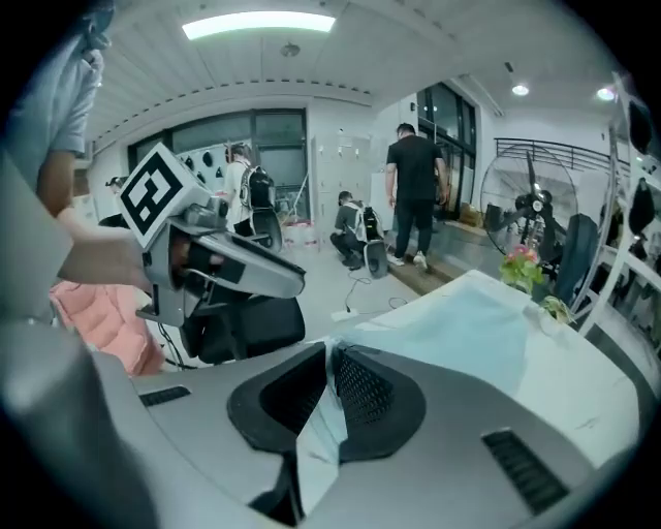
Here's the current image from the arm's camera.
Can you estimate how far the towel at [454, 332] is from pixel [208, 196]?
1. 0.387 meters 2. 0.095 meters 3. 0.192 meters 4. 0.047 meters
1. 0.387 meters
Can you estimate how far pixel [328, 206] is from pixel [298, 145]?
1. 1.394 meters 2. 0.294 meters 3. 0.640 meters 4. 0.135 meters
1. 1.394 meters
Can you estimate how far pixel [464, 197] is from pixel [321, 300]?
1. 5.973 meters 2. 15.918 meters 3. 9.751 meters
1. 5.973 meters
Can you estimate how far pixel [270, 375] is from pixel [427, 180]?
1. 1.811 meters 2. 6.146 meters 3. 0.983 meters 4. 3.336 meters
1. 1.811 meters
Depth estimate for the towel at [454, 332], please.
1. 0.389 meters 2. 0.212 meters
2. 0.212 meters
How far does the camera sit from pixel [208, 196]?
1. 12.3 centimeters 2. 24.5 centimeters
1. 12.3 centimeters
